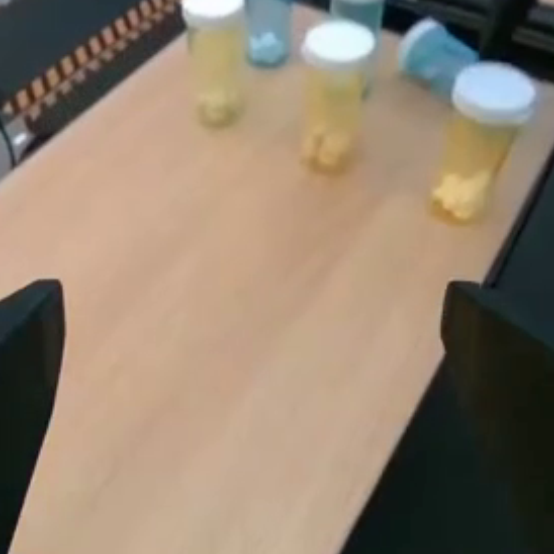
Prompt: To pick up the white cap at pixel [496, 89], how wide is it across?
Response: 2.7 cm

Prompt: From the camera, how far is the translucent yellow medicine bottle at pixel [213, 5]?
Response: 27.3 cm

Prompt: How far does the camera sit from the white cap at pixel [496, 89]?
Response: 22.5 cm

